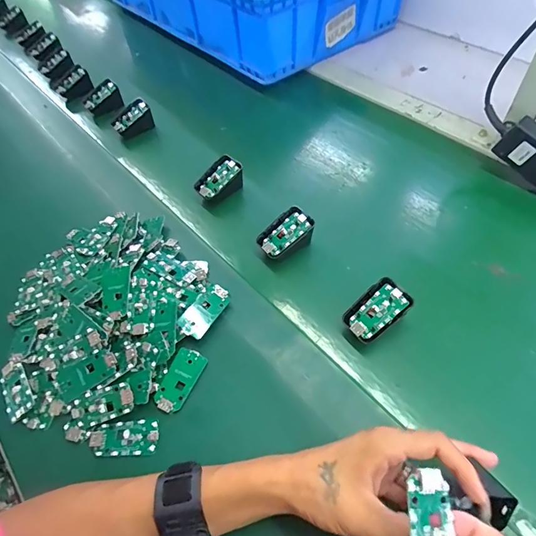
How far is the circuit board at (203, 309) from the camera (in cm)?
42.5
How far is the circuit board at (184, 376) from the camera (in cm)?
39.2
